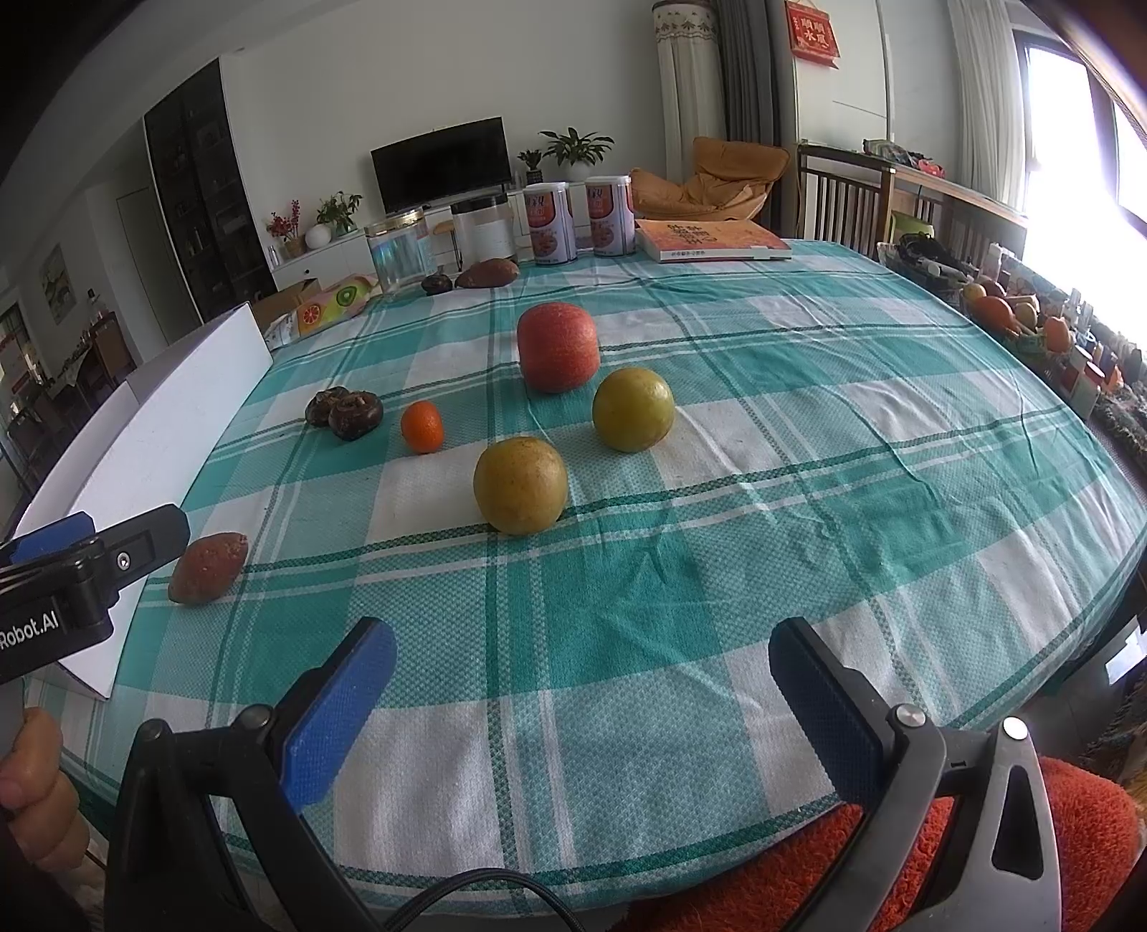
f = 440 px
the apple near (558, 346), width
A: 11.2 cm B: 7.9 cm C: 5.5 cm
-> C: 5.5 cm
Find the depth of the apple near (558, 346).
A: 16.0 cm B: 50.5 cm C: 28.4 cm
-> C: 28.4 cm
